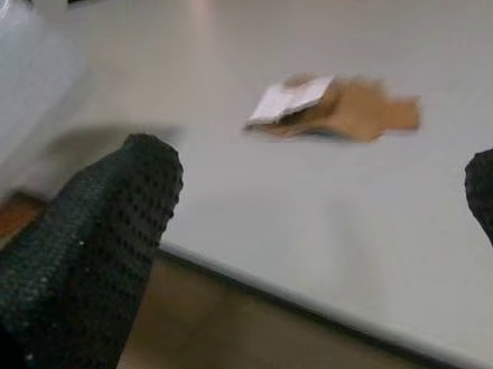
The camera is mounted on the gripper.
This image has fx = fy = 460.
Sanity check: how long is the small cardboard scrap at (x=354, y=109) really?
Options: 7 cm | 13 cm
13 cm
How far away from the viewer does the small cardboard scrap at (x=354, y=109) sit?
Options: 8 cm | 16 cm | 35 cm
35 cm
